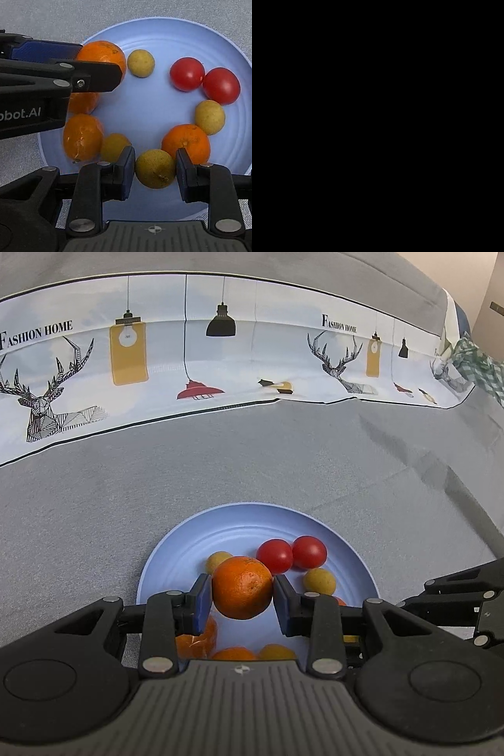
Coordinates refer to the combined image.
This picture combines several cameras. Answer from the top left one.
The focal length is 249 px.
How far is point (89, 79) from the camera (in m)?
0.13
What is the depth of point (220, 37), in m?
0.23
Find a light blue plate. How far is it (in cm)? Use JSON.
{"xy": [244, 58], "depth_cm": 21.4}
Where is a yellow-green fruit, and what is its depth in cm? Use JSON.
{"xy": [155, 168], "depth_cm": 12.8}
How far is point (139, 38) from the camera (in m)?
0.26
